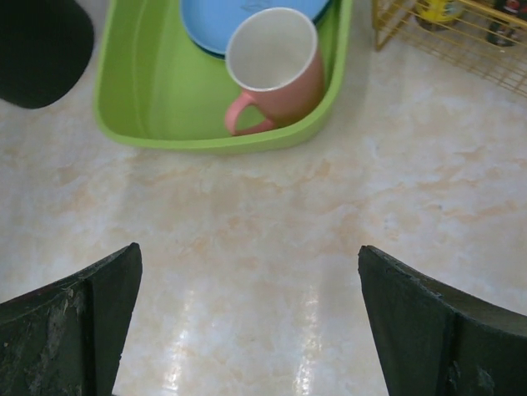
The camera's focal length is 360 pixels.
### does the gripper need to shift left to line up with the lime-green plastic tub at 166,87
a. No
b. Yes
b. Yes

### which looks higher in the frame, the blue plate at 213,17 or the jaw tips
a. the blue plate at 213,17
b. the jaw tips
a. the blue plate at 213,17

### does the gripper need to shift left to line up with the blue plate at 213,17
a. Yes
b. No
a. Yes

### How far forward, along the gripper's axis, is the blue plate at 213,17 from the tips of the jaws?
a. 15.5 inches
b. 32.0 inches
a. 15.5 inches

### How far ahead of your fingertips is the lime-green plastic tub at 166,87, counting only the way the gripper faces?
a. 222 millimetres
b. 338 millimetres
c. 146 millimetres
b. 338 millimetres

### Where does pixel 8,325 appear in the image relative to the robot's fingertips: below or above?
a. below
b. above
a. below

